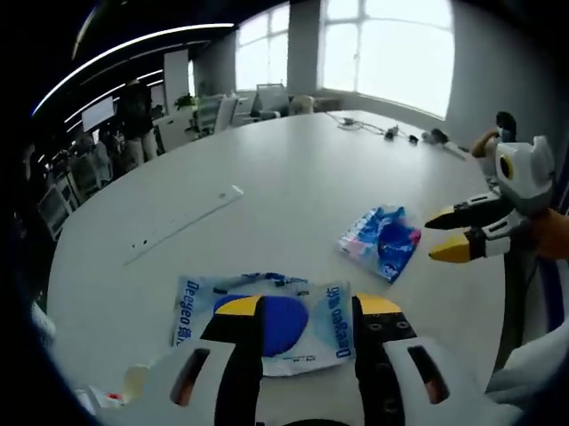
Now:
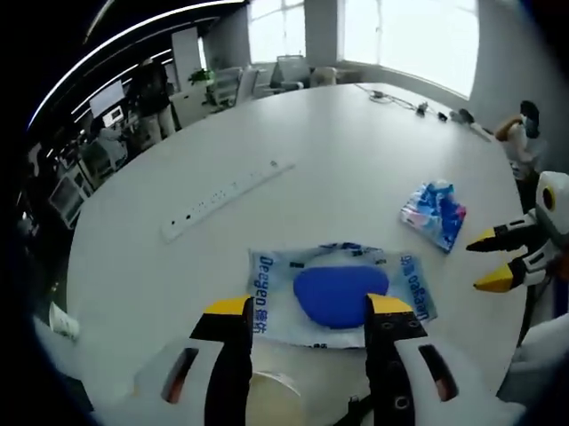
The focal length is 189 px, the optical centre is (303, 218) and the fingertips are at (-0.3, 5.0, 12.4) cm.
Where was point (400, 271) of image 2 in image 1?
[325, 303]
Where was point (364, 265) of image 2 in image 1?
[286, 296]
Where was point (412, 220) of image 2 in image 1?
[348, 249]
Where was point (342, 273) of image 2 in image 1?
[264, 302]
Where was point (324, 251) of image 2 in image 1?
[246, 280]
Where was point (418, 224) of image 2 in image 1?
[354, 253]
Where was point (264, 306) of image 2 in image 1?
[188, 324]
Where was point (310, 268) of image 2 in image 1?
[231, 295]
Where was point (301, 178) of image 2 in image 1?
[248, 209]
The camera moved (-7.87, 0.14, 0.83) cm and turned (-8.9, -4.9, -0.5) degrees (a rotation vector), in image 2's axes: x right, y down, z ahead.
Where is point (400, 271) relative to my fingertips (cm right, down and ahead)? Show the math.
Match in image 1: (325, 303)
Lens distortion: too large to triangulate
Depth ~ 20.9 cm
Right of the camera ~ 12.2 cm
Down from the camera ~ 6.6 cm
From the fingertips = (right, down, depth) - fingertips = (12.2, 6.6, 20.9) - (-0.3, 5.0, 12.4) = (12.5, 1.6, 8.5) cm
Is that point where the fingertips would close? no
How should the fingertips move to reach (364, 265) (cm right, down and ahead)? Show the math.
Match in image 1: (286, 296)
Lens distortion: too large to triangulate
Depth ~ 21.7 cm
Right of the camera ~ 7.5 cm
Down from the camera ~ 5.7 cm
From the fingertips = (right, down, depth) - fingertips = (7.5, 5.7, 21.7) - (-0.3, 5.0, 12.4) = (7.8, 0.7, 9.3) cm
Is that point where the fingertips would close? no
